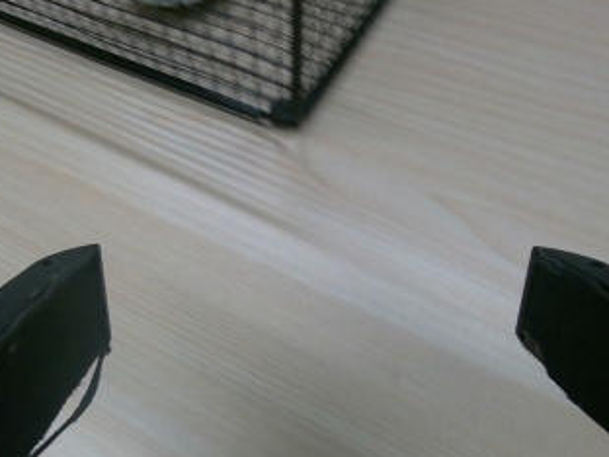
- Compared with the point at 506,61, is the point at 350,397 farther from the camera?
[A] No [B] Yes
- A
